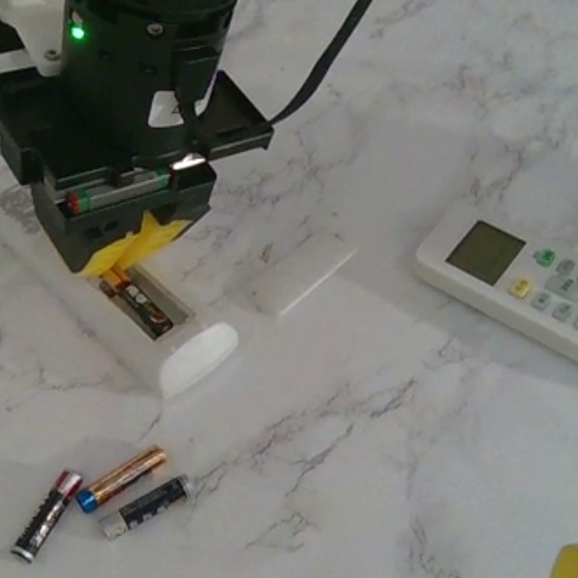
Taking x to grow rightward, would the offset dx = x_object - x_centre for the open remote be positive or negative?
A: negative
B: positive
A
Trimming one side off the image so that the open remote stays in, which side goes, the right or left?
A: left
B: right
B
